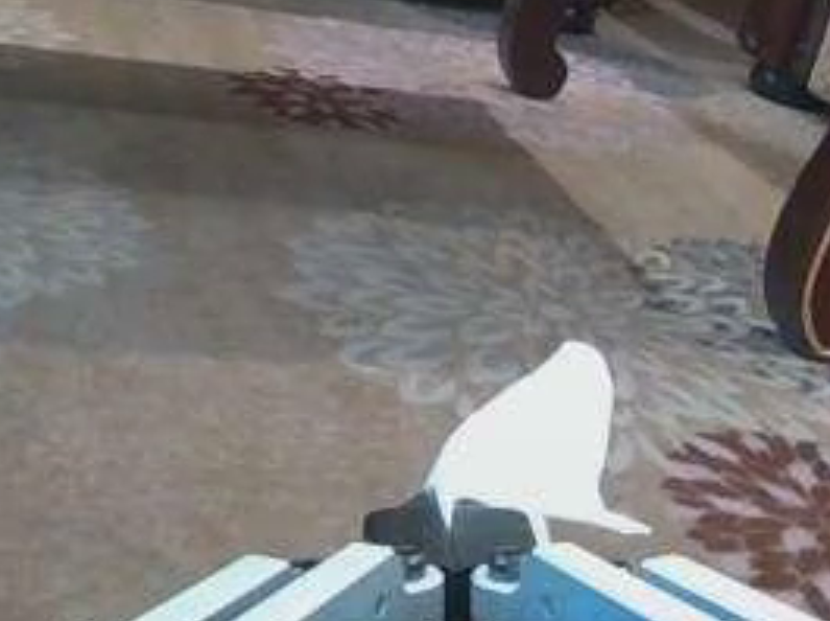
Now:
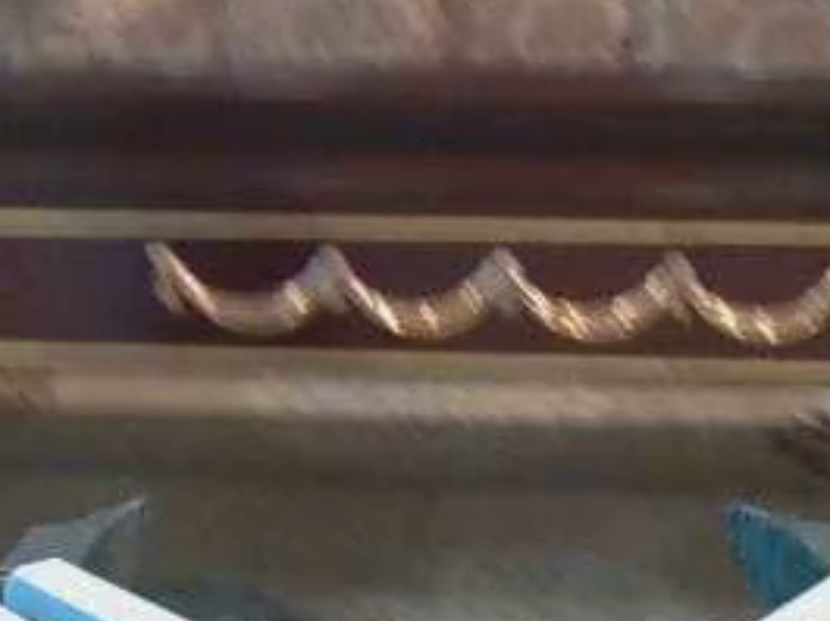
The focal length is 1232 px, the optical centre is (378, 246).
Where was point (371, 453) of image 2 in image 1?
out of view
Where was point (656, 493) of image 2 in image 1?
[101, 107]
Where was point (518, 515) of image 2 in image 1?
out of view
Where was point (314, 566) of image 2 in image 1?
out of view
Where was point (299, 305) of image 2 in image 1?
out of view
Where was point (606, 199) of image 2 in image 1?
out of view
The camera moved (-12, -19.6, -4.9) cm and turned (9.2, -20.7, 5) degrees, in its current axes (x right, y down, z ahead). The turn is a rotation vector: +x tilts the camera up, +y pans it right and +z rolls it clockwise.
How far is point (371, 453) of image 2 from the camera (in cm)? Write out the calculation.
Same point in image 1: out of view, so can't triangulate
Estimated depth: about 140.0 cm
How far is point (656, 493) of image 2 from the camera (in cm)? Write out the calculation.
Same point in image 1: (101, 107)
Lens distortion: small
Corrected for the turn = (101, 107) rotated by (-9.2, 20.7, -5) degrees = (550, 313)
Shift in y = 313 - 493 = -180 px
Pixels from centre = 313 - 246 = 67 px
Depth = (focal length * move down - pixels from centre * move ahead) / shift = (1232 * (-19.6) - 67 * (-4.9)) / (-180) = (-24147.2 - (-328.3)) / (-180) = -23818.9 / (-180) = 132.3 cm
